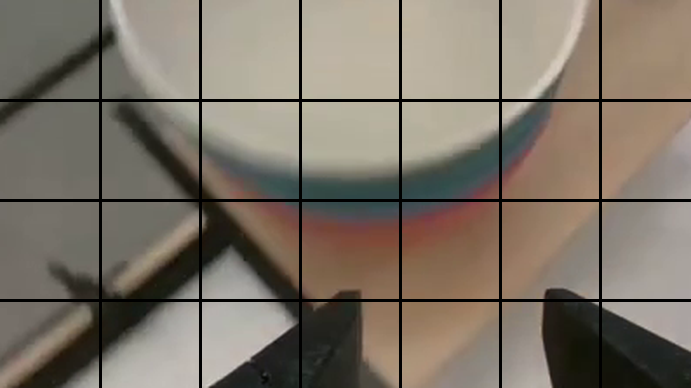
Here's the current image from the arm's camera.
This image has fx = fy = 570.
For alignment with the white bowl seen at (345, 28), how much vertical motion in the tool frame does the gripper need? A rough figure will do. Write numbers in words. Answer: up five centimetres
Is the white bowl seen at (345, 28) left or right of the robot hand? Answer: left
